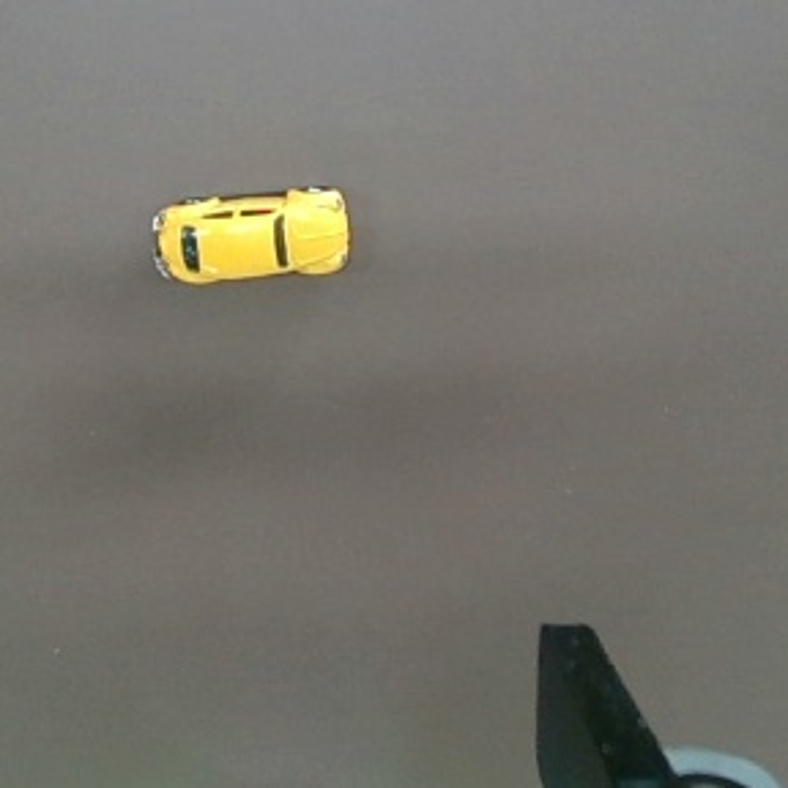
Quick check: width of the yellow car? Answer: Approx. 4.6 cm.
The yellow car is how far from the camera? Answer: Approx. 57.9 cm.
